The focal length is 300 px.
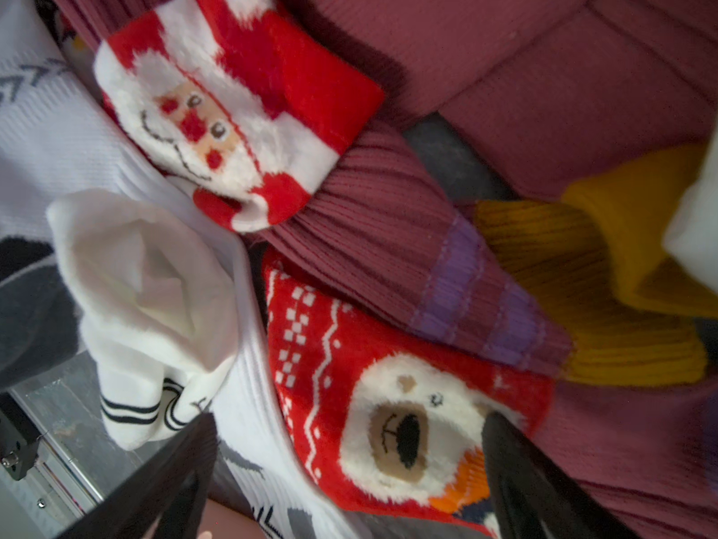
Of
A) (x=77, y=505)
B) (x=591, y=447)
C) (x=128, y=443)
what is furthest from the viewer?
(x=77, y=505)

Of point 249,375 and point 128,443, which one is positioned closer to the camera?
point 249,375

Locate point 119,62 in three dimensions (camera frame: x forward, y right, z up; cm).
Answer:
(9.0, -7.6, 6.1)

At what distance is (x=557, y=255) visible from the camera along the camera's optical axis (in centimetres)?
9.1

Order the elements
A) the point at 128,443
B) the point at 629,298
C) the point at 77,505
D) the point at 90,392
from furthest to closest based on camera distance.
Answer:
the point at 77,505
the point at 90,392
the point at 128,443
the point at 629,298

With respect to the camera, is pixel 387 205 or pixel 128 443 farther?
pixel 128 443

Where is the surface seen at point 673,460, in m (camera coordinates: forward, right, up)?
(0.103, 0.100, -0.057)

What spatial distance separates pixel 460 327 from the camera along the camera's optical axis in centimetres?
8.2

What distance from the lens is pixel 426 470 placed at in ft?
0.318

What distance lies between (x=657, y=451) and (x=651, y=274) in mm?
67

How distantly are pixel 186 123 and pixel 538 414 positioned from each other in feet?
0.431

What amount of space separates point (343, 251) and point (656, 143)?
0.090m

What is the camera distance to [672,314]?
0.274 ft

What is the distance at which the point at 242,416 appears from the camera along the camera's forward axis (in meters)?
0.128

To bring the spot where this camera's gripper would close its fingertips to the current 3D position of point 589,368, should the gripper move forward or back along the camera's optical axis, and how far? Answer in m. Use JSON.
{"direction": "back", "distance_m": 0.017}

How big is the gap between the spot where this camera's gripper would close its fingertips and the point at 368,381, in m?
0.016

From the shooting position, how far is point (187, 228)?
10.2cm

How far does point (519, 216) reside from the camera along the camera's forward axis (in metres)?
0.091

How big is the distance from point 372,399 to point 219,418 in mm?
86

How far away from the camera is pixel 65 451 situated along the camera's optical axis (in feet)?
0.824

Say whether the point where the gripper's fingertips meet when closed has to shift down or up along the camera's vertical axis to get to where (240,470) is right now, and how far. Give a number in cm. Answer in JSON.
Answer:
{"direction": "down", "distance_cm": 5.3}

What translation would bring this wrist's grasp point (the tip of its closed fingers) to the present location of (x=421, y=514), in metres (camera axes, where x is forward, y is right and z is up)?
(0.007, 0.024, -0.027)

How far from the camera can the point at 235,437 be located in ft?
0.458

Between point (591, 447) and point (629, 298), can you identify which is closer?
point (629, 298)

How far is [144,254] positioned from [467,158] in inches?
4.38

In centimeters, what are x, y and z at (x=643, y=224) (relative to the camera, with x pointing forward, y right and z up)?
(6.9, 6.2, 0.9)

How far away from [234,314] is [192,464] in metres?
0.047
